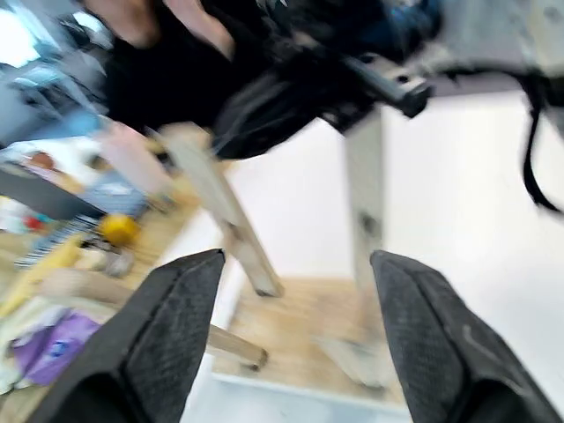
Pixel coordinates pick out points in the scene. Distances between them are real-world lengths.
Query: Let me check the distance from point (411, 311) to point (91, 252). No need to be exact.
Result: 25 inches
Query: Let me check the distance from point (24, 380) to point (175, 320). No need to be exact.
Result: 22 inches
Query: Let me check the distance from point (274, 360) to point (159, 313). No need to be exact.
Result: 11 inches
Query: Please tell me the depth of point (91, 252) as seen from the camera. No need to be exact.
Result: 22 inches
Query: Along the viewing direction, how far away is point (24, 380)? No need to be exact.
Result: 16 inches
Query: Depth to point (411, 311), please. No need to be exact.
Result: 3 inches
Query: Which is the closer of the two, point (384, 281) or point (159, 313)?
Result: point (159, 313)
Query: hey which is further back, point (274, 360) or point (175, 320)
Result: point (274, 360)
